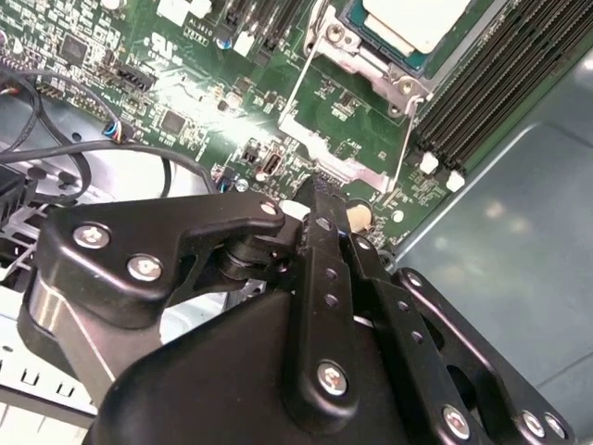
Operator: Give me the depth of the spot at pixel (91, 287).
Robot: 2.5 inches.
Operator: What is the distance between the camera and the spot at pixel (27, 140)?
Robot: 8.4 inches.
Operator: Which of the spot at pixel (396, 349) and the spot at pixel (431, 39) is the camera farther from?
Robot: The spot at pixel (431, 39).
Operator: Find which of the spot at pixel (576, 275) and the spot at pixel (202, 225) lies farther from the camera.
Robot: The spot at pixel (576, 275).
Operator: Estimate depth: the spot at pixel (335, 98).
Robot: 7.8 inches.
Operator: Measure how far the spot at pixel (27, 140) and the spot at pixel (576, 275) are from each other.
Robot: 11.2 inches.
